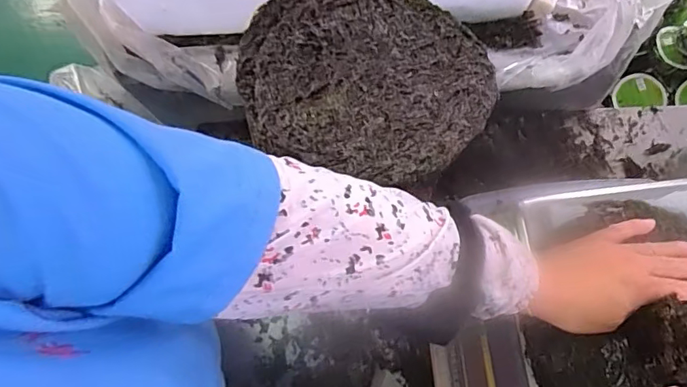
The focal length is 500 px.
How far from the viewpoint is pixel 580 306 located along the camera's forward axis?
346mm

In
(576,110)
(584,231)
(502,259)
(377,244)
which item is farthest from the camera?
(576,110)

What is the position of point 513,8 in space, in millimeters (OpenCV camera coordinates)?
(237, -257, 653)

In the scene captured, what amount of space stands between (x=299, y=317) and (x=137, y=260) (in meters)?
0.526

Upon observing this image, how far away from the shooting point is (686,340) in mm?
316

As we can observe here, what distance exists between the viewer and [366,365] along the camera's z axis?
69.2cm

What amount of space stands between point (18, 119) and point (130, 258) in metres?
0.065

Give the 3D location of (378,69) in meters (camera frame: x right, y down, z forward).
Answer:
(0.033, -0.110, 0.439)

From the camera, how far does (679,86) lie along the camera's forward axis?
55.43 inches

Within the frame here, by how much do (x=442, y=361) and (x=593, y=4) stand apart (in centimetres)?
53.6

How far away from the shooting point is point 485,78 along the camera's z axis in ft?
1.381

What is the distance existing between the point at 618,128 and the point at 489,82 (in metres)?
0.496

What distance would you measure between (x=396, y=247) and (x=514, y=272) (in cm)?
9.4

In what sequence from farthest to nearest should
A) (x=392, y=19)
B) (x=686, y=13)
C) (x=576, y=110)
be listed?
(x=686, y=13) > (x=576, y=110) > (x=392, y=19)

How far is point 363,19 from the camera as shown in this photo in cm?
45.6

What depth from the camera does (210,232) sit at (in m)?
0.236

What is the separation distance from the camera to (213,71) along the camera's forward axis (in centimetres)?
67.4

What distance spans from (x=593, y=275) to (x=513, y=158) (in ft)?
1.376

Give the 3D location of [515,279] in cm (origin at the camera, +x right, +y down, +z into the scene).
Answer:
(11.7, 5.9, 32.6)

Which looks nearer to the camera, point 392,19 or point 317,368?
point 392,19

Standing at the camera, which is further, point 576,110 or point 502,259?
point 576,110

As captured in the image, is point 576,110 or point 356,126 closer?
point 356,126

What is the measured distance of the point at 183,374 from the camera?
0.283m
